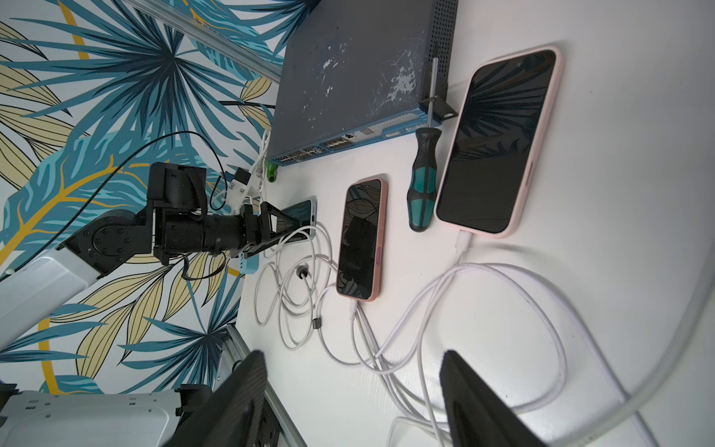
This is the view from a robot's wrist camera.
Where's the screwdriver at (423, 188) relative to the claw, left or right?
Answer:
It's right for the screwdriver at (423, 188).
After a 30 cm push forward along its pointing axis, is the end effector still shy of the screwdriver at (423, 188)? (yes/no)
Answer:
no
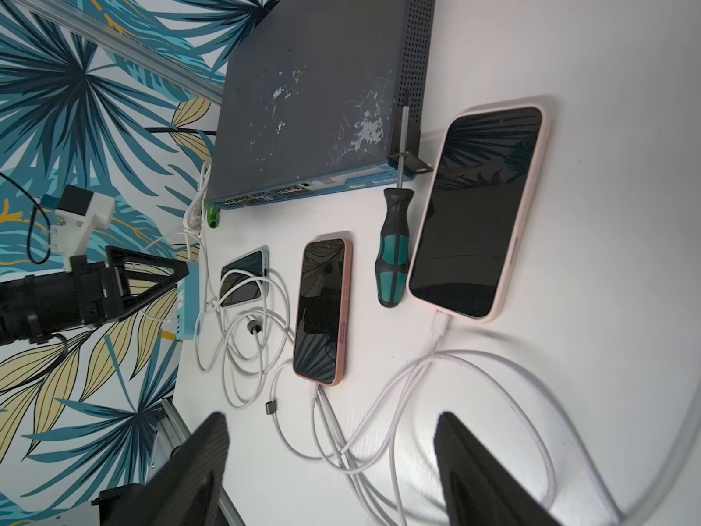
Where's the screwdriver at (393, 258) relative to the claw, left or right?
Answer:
It's right for the screwdriver at (393, 258).
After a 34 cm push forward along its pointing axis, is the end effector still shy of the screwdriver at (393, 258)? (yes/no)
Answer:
no
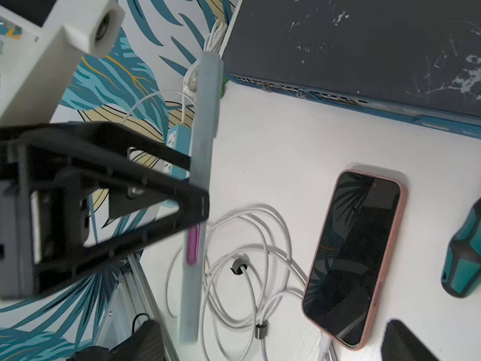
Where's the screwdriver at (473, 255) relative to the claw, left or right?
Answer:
It's right for the screwdriver at (473, 255).
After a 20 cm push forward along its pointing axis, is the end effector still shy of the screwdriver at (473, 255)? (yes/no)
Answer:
no
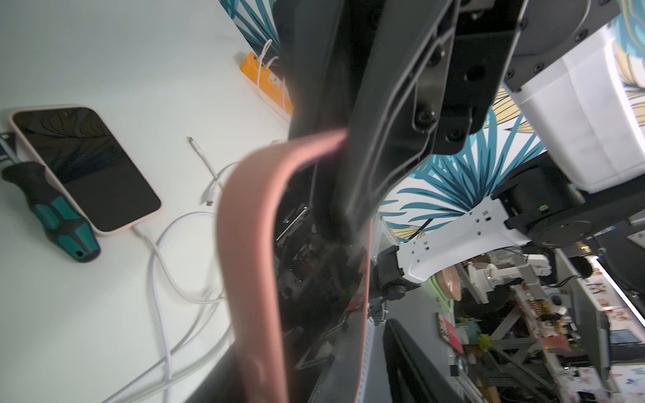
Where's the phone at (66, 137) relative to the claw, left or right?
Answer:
It's left for the phone at (66, 137).
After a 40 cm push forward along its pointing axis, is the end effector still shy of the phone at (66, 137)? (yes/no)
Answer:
no
